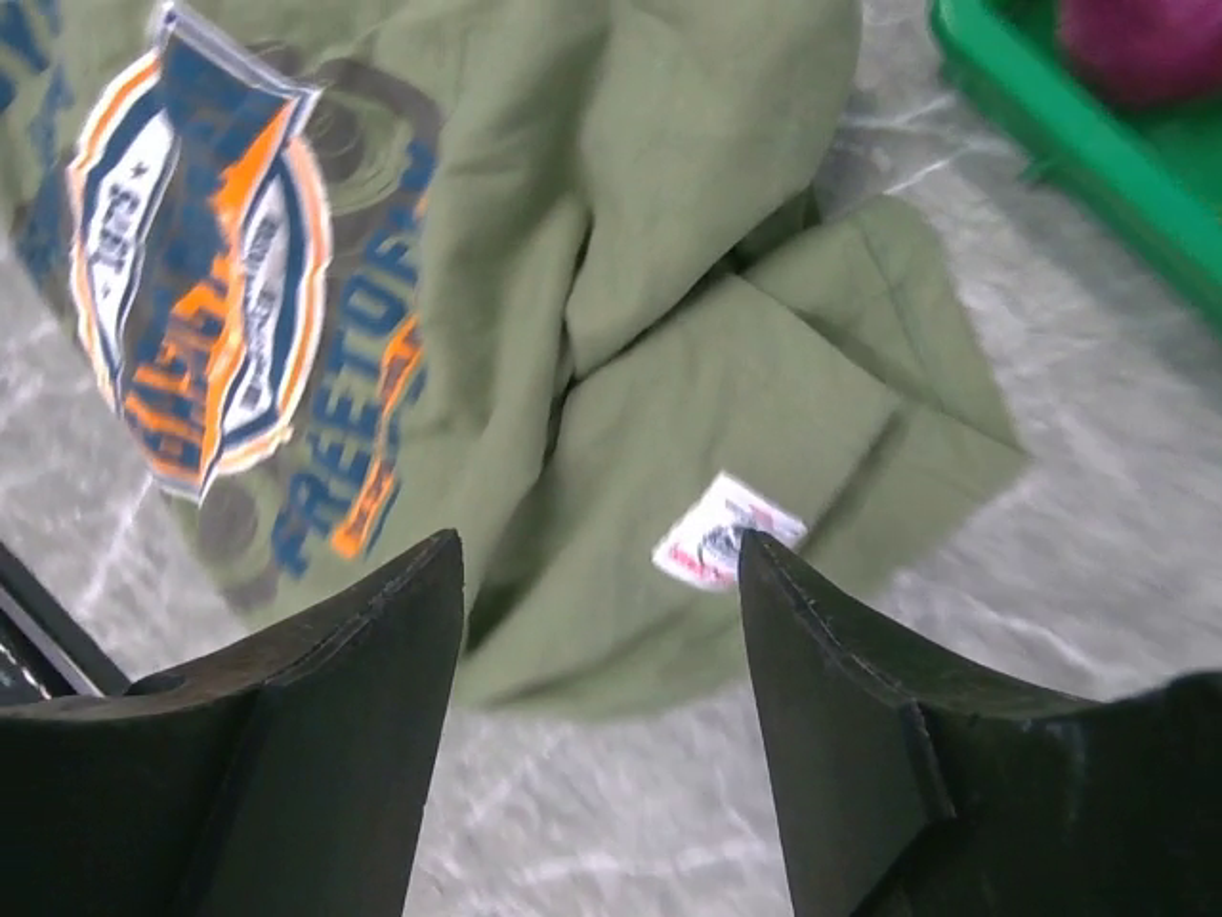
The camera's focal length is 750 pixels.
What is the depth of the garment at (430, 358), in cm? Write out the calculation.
Real size ≈ 35.6 cm
Opposite edges: (90, 358), (982, 358)
Apparent size = 982 − 90 = 892 px
Depth = focal length × real size / apparent size = 750 × 35.6 / 892 = 29.9 cm
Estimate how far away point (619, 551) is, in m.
0.26
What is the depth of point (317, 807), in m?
0.08
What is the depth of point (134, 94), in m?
0.29
